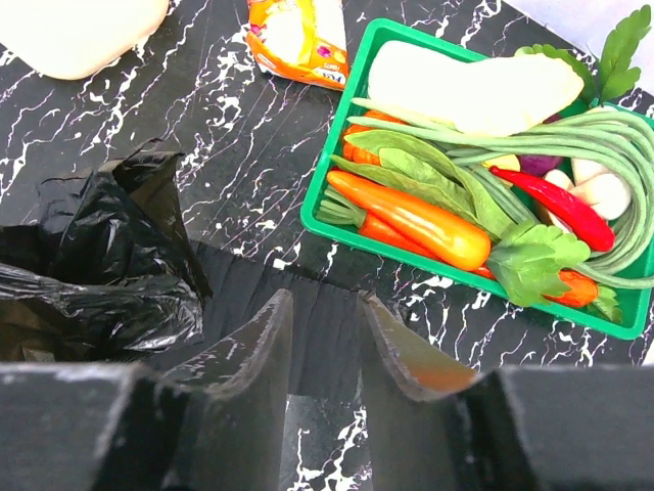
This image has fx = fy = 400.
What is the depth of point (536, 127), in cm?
39.1
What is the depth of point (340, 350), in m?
0.439
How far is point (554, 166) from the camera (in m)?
0.449
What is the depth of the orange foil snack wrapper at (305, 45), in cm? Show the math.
True span: about 11.1 cm
Opposite edges: (248, 45), (344, 45)
Span in pixels = 344 - 248 = 96 px
Depth = focal length * true span / span in pixels = 400 * 11.1 / 96 = 46.2 cm
